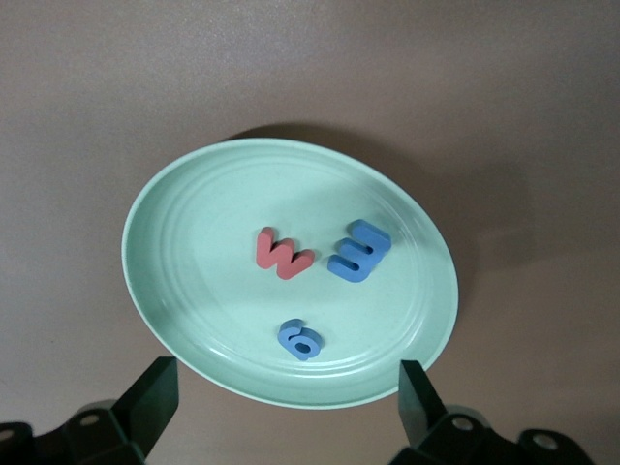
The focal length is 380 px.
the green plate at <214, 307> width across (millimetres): 193
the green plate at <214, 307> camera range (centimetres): 26.6
